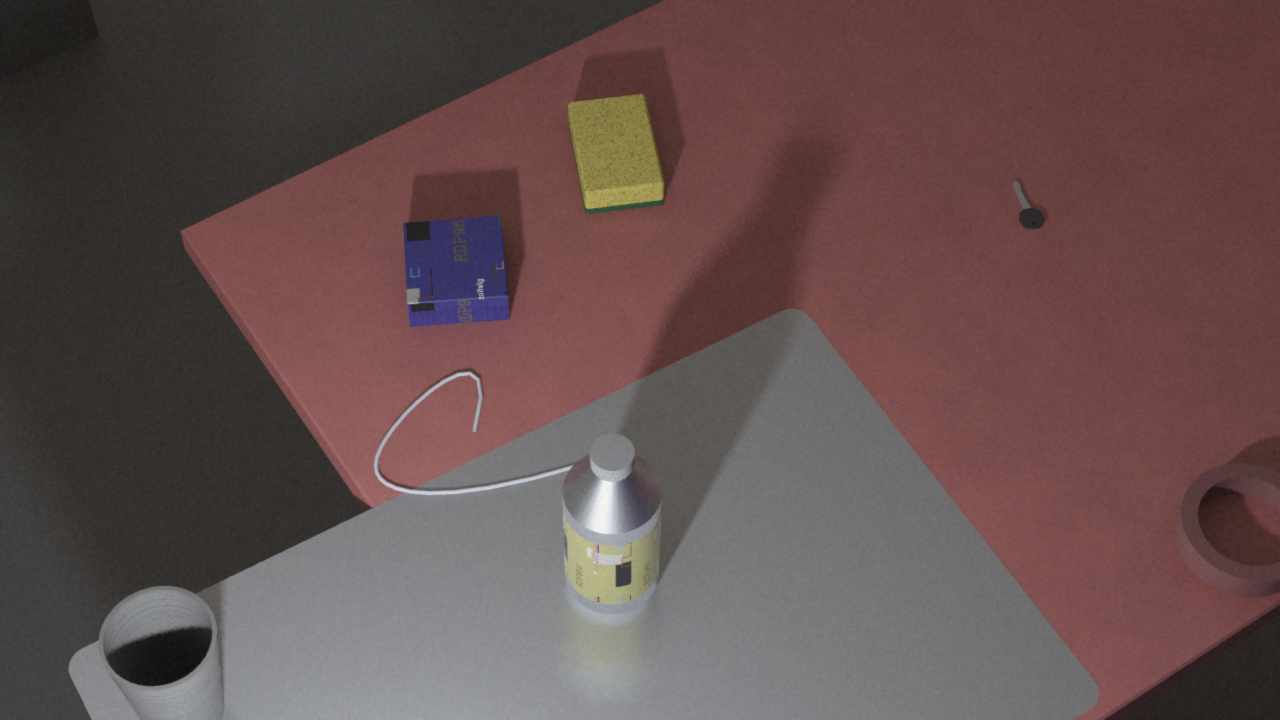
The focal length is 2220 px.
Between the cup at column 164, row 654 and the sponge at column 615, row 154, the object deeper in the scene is the sponge.
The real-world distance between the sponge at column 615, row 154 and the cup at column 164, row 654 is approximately 56 centimetres.
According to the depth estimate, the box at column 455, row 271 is 174 centimetres from the camera.
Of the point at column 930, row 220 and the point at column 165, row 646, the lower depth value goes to the point at column 165, row 646.
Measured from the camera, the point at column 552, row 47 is 313 centimetres away.
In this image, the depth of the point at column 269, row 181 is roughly 299 centimetres.
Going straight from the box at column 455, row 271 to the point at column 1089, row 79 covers 58 centimetres.
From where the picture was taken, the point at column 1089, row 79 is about 191 centimetres away.
